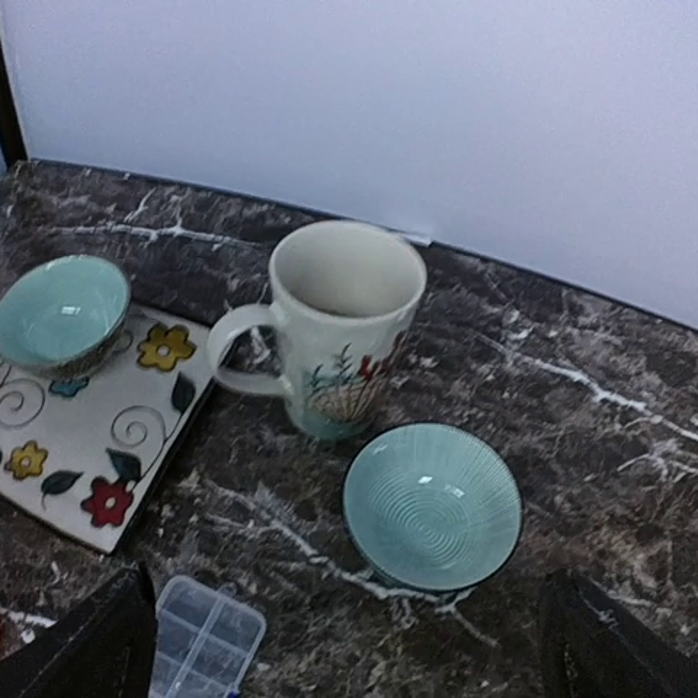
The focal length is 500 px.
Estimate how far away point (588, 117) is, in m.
0.416
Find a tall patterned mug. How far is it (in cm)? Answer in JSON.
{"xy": [346, 279], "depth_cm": 33.6}
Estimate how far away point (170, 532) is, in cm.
30.8
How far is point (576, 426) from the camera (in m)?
0.399
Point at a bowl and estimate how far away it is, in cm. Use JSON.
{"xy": [58, 319], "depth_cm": 36.8}
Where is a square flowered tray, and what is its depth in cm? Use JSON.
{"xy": [74, 451], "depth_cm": 32.8}
